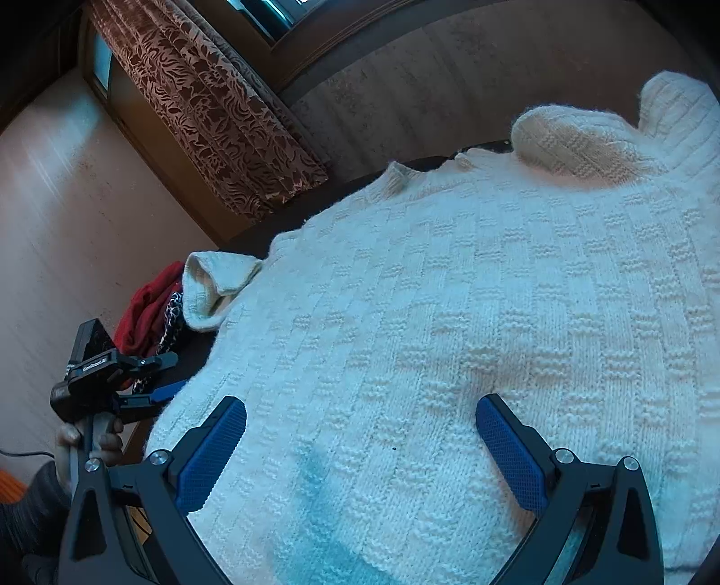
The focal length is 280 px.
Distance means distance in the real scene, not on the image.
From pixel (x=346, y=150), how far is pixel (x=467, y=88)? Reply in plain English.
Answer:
Straight line: 38.5 cm.
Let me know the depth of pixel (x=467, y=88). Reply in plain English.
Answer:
It's about 38.5 cm away.
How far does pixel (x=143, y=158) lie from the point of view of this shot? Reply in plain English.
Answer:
About 109.9 cm from the camera.
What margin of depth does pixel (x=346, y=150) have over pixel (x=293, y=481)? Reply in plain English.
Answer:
The gap is 55.8 cm.
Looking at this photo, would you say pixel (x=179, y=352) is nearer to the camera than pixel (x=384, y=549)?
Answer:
No
